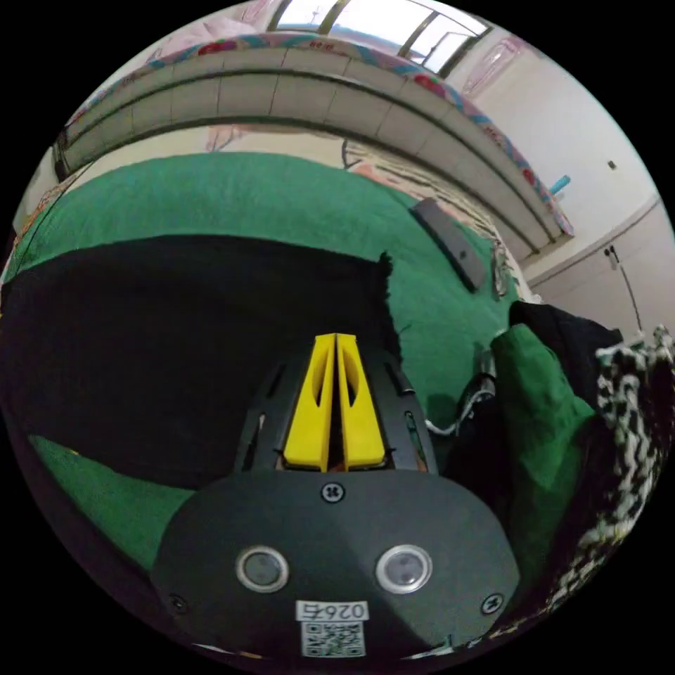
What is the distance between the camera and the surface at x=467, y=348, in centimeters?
25.9 cm
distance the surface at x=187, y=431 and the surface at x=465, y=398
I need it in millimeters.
308 mm
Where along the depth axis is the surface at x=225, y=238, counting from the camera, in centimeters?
18.0 cm
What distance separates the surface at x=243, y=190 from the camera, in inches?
7.9 in
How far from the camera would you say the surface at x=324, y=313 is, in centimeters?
19.5 cm
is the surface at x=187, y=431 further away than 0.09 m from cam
Yes
